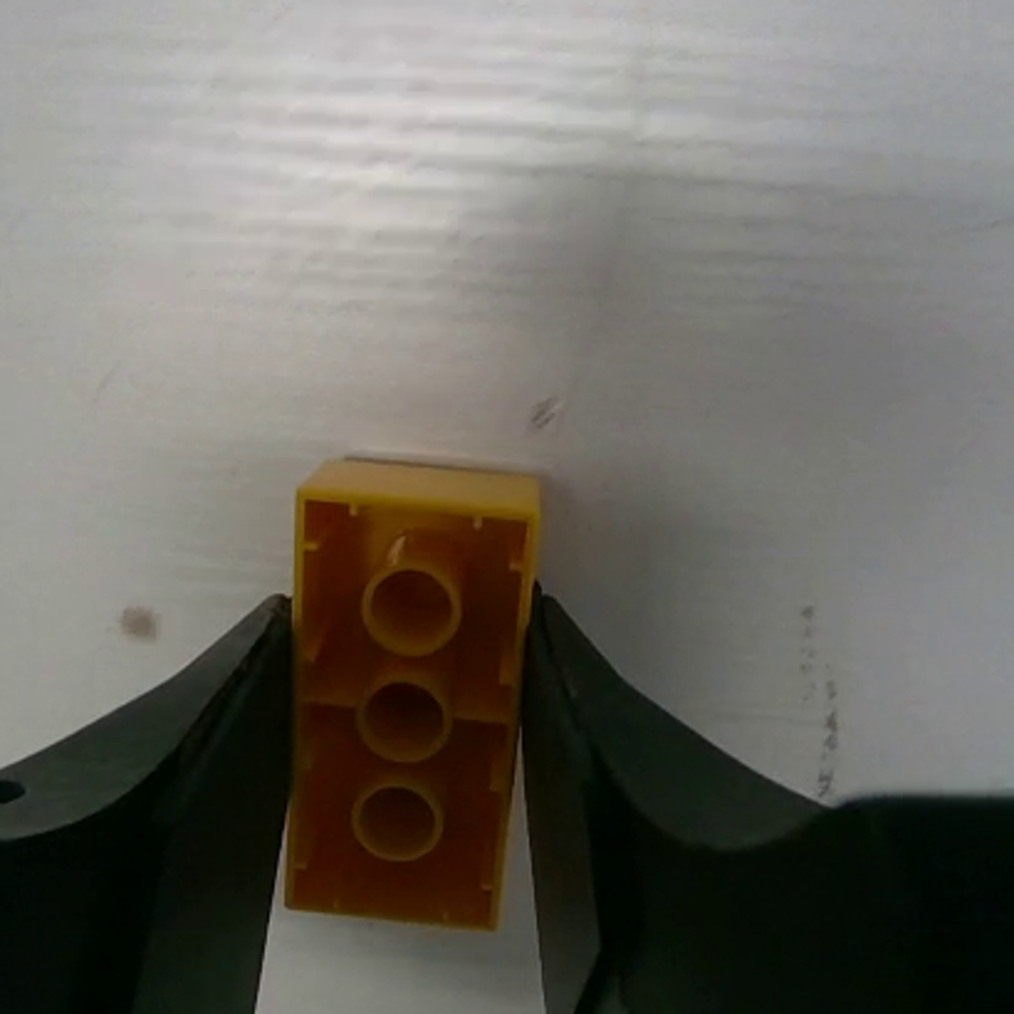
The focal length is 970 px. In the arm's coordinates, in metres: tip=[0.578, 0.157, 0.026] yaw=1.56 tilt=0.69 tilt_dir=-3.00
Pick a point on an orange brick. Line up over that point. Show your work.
Orange brick: at (404, 708)
Where the gripper would land: (412, 619)
Error right in the image ~ 0.002 m
Error up in the image ~ -0.008 m
Image right, in the arm's axes = (cos(yaw), sin(yaw)) = (cos(1.56), sin(1.56)) = (0.011, 1.000)
Image up, in the arm's axes = (-sin(yaw), cos(yaw)) = (-1.000, 0.011)
Move = error right * image right + error up * image up = 0.002 * (0.011, 1.000) + (-0.008) * (-1.000, 0.011) = (0.008, 0.002) m
Goal = tip + move = (0.578, 0.157) + (0.008, 0.002) = (0.586, 0.159) m
Length of the move = sqrt(0.008**2 + 0.002**2) = 0.008 m
Lined up to begin with (within 0.02 m)? 0.008 < 0.02, so yes
